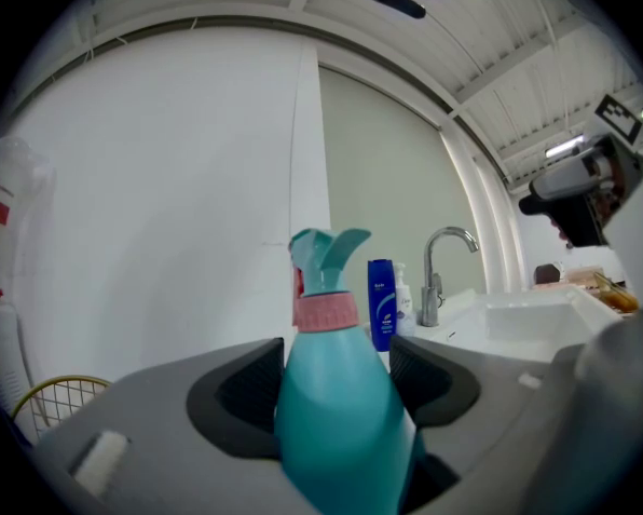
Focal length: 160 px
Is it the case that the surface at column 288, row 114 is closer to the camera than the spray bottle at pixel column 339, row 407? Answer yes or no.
No
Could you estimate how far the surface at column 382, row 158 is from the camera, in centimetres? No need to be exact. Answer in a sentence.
The distance between the lens and the surface at column 382, row 158 is 73 cm.
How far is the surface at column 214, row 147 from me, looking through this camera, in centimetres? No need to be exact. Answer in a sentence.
Relative to the camera, the surface at column 214, row 147 sits at a depth of 30 cm.
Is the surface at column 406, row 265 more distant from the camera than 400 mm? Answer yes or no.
Yes
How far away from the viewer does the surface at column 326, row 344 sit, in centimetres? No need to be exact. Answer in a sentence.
From the lens, the surface at column 326, row 344 is about 6 cm away.
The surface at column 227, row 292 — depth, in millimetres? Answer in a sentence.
The range from the camera to the surface at column 227, row 292 is 266 mm.
